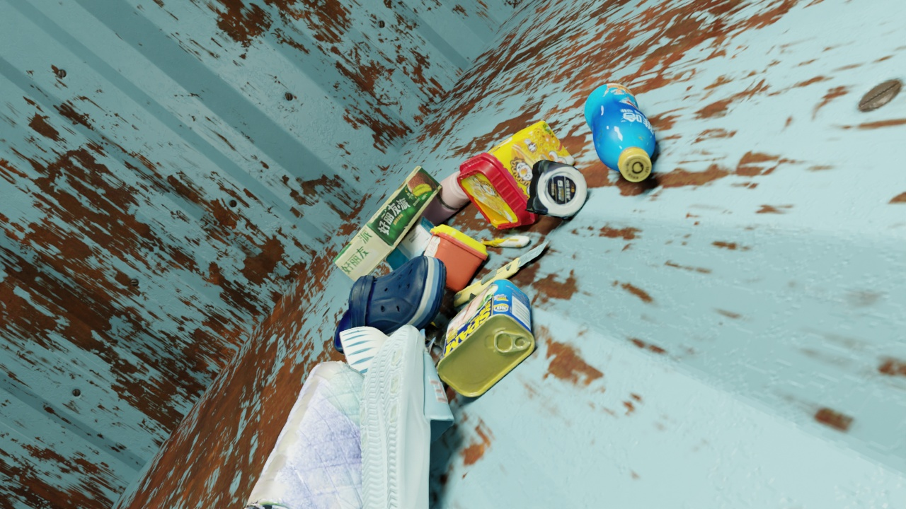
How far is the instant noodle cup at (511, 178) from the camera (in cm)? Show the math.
Edges: (478, 210), (564, 146)
Actual span: about 14.7 cm
Span in the image = sqrt((564 - 478)^2 + (210 - 146)^2) = 107 px
Focal length: about 650 px
Depth = focal length * actual span / span in the image = 650 * 14.7 / 107 = 89.3 cm
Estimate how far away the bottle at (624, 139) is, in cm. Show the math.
Edges: (606, 83), (638, 182)
Actual span: about 11.6 cm
Span in the image = sqrt((638 - 606)^2 + (182 - 83)^2) = 104 px
Depth = focal length * actual span / span in the image = 650 * 11.6 / 104 = 72.5 cm
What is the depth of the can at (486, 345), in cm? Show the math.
Edges: (440, 378), (529, 301)
Actual span: about 12.2 cm
Span in the image = sqrt((529 - 440)^2 + (378 - 301)^2) = 118 px
Depth = focal length * actual span / span in the image = 650 * 12.2 / 118 = 67.2 cm
